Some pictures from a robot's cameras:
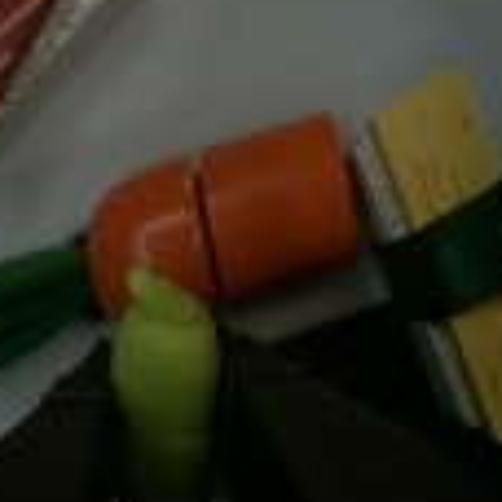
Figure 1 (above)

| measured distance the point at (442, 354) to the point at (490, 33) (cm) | 9 |
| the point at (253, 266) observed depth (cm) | 20 |
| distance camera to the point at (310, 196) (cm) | 20 |
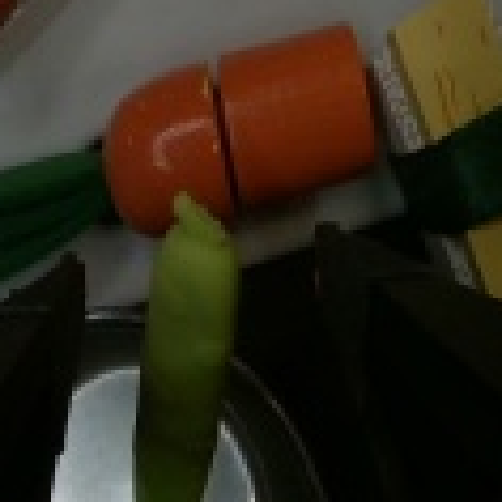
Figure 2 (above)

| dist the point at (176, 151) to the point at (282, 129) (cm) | 3 |
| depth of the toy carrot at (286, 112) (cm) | 19 |
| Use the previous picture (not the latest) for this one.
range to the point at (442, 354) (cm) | 21 |
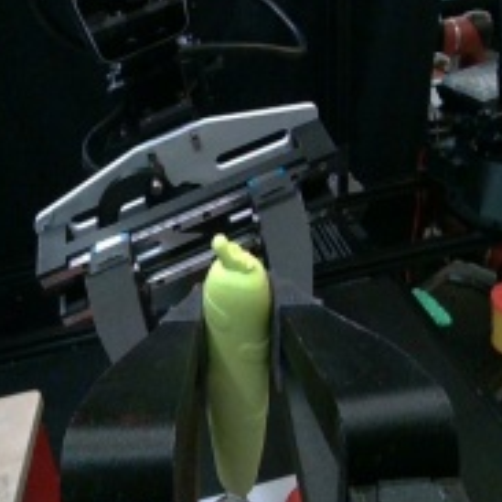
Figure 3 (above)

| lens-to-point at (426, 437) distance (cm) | 7 |
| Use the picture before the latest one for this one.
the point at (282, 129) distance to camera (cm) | 19 |
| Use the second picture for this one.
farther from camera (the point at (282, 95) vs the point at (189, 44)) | point at (189, 44) |
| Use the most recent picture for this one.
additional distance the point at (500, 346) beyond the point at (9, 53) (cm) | 15 |
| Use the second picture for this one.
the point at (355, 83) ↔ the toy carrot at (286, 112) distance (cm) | 2 |
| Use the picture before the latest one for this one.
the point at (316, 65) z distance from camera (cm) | 19 |
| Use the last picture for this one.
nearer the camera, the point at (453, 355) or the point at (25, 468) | point at (25, 468) |
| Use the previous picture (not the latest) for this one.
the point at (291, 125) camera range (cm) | 19 |
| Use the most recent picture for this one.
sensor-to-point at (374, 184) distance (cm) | 78 |
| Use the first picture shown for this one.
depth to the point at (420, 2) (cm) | 24 |
